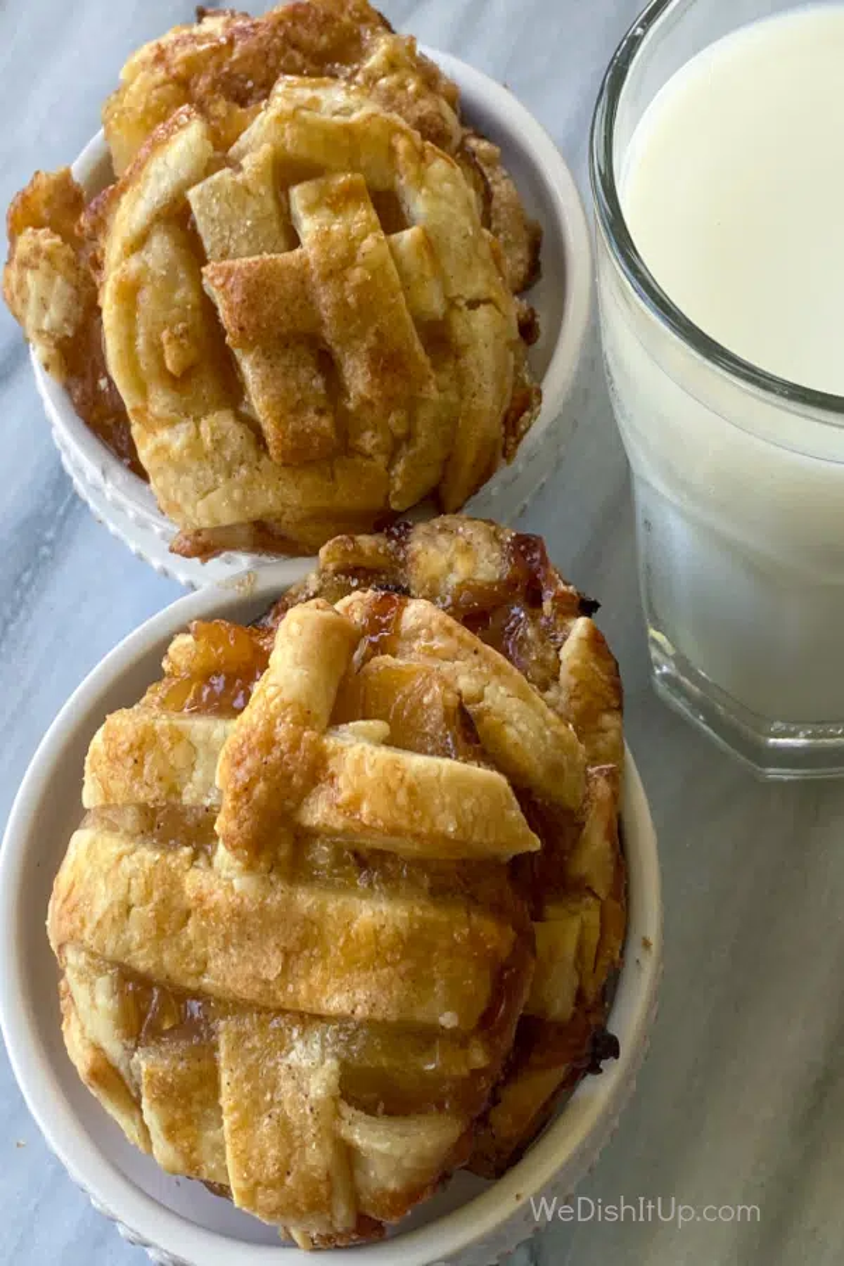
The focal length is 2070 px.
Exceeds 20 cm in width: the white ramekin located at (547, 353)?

no

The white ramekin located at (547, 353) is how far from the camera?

about 336 mm

